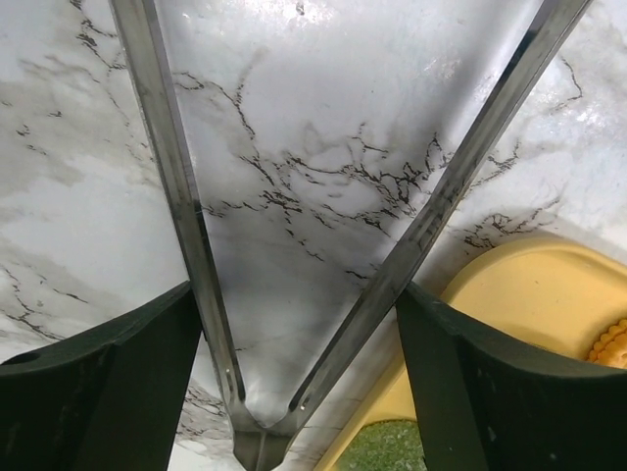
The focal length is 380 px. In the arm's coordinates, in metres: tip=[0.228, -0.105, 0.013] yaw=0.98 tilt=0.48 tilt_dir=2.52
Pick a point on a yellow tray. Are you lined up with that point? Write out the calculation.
Yellow tray: pixel (550, 291)
Spot straight below the gripper: (299, 284)
Gap right in the image ≈ 0.098 m
Gap up in the image ≈ -0.002 m
Image right, in the arm's axes = (cos(yaw), sin(yaw)) = (cos(0.98), sin(0.98)) = (0.557, 0.830)
Image up, in the arm's axes = (-sin(yaw), cos(yaw)) = (-0.830, 0.557)
Move = gap right × image right + gap up × image up = 0.098 × (0.557, 0.830) + (-0.002) × (-0.830, 0.557) = (0.056, 0.080) m
Goal = tip + move = (0.228, -0.105) + (0.056, 0.080) = (0.284, -0.025) m
Length of the move = √(0.056² + 0.080²) = 0.098 m
Lined up (within 0.02 m)? 0.098 ≥ 0.02, so no
